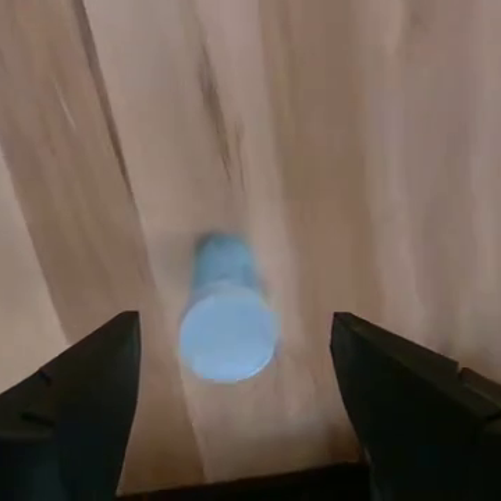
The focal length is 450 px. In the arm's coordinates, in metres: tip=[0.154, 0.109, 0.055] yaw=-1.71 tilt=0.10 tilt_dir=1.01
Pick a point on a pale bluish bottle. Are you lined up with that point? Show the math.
Pale bluish bottle: at (226, 327)
Where the gripper would land: (244, 309)
Gap right in the image ≈ -0.005 m
Gap up in the image ≈ -0.006 m
Image right, in the arm's axes = (cos(yaw), sin(yaw)) = (cos(-1.71), sin(-1.71)) = (-0.139, -0.990)
Image up, in the arm's axes = (-sin(yaw), cos(yaw)) = (0.990, -0.139)
Move = gap right × image right + gap up × image up = -0.005 × (-0.139, -0.990) + (-0.006) × (0.990, -0.139) = (-0.005, 0.006) m
Goal = tip + move = (0.154, 0.109) + (-0.005, 0.006) = (0.149, 0.115) m
Length of the move = √((-0.005)² + 0.006²) = 0.008 m
Lined up (within 0.02 m)? 0.008 < 0.02, so yes
